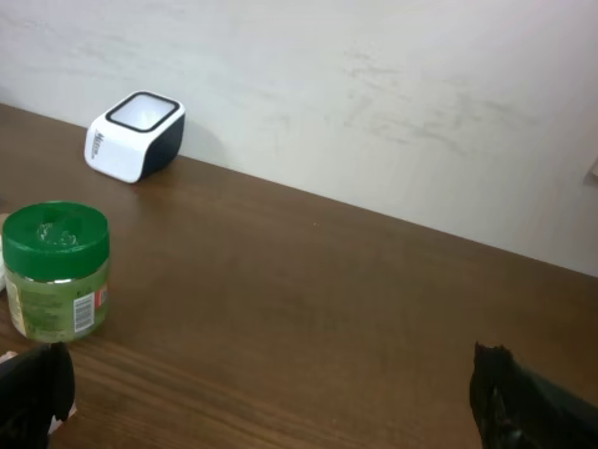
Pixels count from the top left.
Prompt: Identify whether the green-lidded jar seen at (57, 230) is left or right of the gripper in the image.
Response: Left

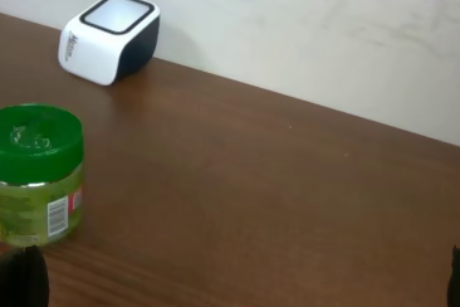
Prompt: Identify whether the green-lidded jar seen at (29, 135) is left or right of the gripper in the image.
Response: Left

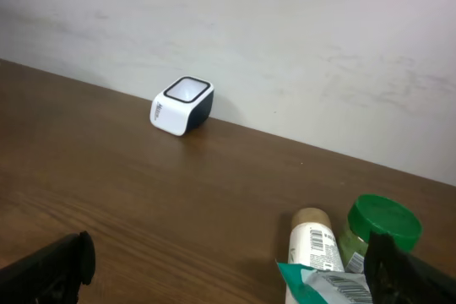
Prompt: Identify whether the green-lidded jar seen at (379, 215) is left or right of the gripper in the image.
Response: Right

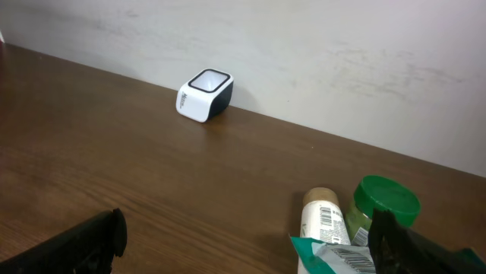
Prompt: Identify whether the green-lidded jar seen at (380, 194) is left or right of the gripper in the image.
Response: Right

